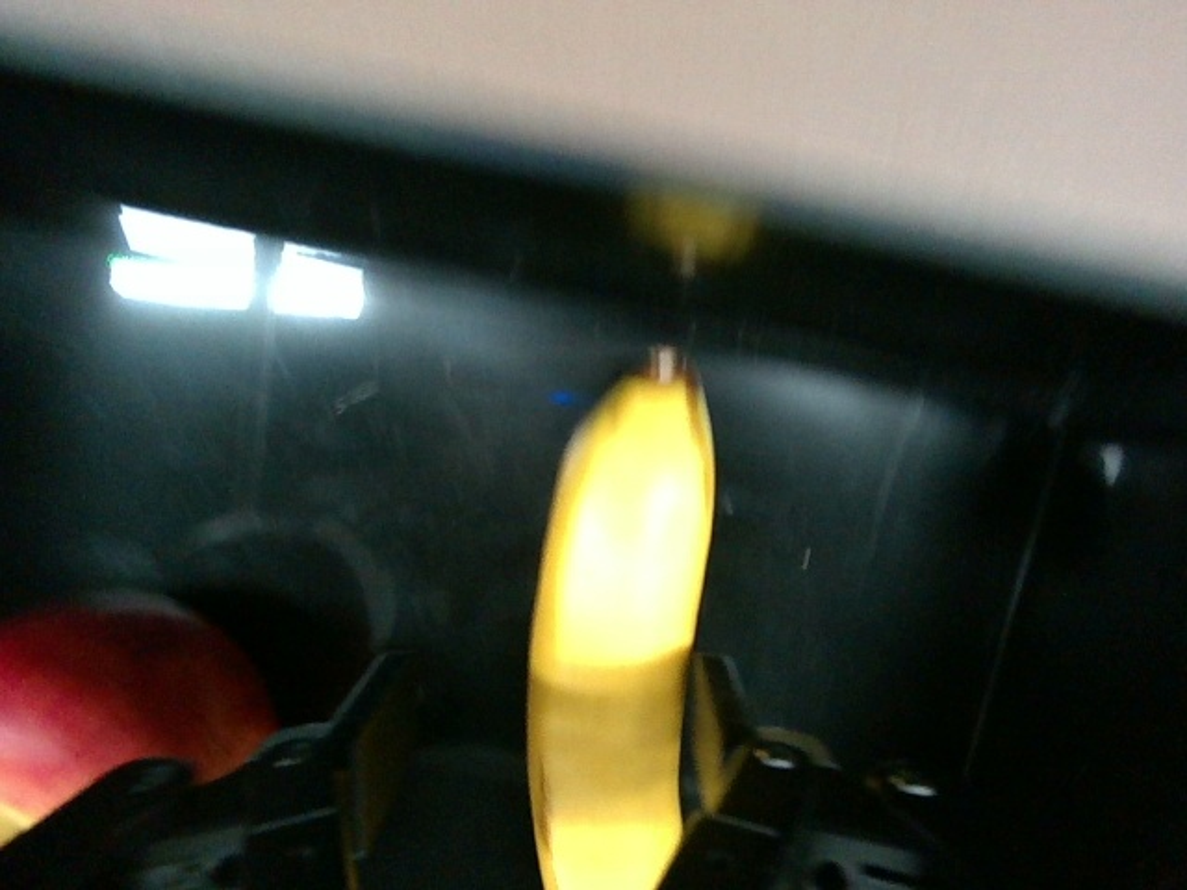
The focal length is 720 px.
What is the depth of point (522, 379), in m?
0.176
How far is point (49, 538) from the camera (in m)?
0.180
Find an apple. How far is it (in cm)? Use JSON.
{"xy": [114, 677], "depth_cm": 13.4}
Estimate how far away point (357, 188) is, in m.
0.153
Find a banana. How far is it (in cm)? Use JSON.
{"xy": [633, 501], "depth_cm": 14.1}
